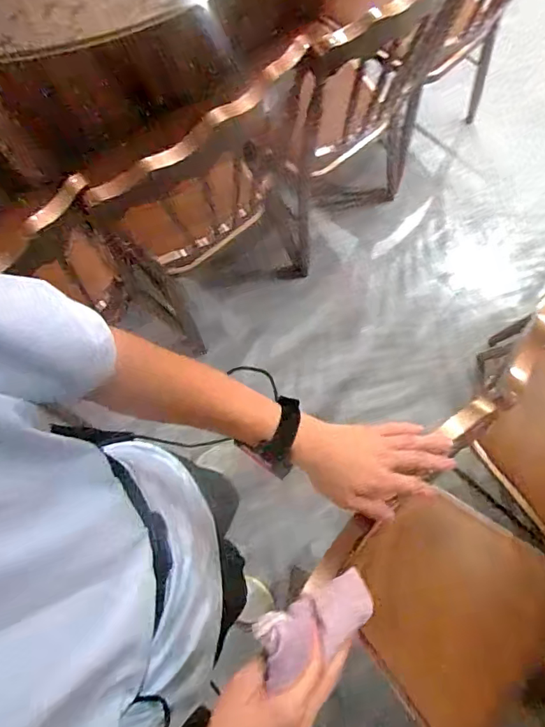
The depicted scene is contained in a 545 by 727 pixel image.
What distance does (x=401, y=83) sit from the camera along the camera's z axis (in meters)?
1.01

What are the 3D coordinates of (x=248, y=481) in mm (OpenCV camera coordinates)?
(-64, 335, 1433)

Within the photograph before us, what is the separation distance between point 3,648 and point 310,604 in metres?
0.27

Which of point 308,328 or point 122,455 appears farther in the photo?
point 308,328

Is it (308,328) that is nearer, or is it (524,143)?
(308,328)

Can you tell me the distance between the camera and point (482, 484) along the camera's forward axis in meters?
1.24

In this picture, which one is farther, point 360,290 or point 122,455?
point 360,290

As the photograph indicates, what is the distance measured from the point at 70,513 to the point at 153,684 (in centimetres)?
23.9

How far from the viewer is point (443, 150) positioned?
1620 millimetres

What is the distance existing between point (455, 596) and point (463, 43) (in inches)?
52.26

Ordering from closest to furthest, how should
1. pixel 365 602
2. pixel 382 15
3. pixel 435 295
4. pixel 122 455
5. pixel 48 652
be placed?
pixel 48 652
pixel 365 602
pixel 122 455
pixel 382 15
pixel 435 295

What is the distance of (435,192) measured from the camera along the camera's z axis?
161.4 centimetres

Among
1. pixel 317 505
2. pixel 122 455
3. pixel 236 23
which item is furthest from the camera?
pixel 317 505

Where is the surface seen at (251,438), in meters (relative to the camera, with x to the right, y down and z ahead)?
(-0.018, 0.071, 0.478)

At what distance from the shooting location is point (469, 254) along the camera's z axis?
1582 millimetres

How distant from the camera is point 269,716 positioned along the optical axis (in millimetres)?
433

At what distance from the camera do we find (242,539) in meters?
1.41

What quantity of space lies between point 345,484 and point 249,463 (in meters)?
0.94

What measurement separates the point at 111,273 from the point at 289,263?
1.957 feet

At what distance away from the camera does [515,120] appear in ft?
5.56

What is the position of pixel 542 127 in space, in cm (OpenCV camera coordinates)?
(99.4, -86.7, 171.2)

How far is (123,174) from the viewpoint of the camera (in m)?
0.67

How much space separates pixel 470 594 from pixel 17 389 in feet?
3.58
